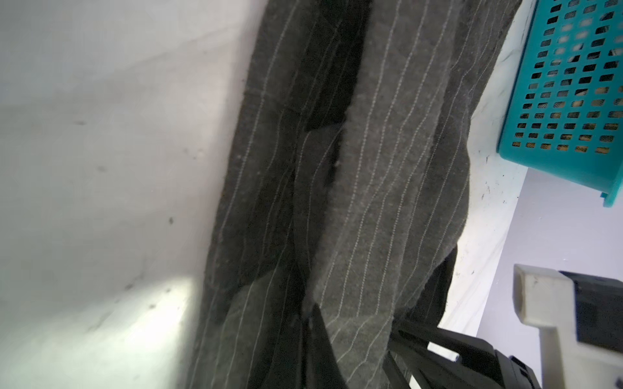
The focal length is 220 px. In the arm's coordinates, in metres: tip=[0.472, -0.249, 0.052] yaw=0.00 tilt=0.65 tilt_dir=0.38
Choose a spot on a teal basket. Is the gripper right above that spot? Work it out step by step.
Teal basket: pixel (561, 136)
Where the gripper would land: (277, 287)
Error right in the picture ≈ 0.328 m
Error up in the picture ≈ 0.070 m
Picture right, in the arm's axes = (cos(yaw), sin(yaw)) = (cos(0.00), sin(0.00)) = (1.000, 0.000)
Picture up, in the arm's axes = (-sin(yaw), cos(yaw)) = (0.000, 1.000)
Move = error right × picture right + error up × picture up = 0.328 × (1.000, 0.000) + 0.070 × (0.000, 1.000) = (0.328, 0.070) m
Target = tip + move = (0.472, -0.249) + (0.328, 0.070) = (0.800, -0.179) m
Length of the move = √(0.328² + 0.070²) = 0.335 m
Lined up (within 0.02 m)? 0.335 ≥ 0.02, so no
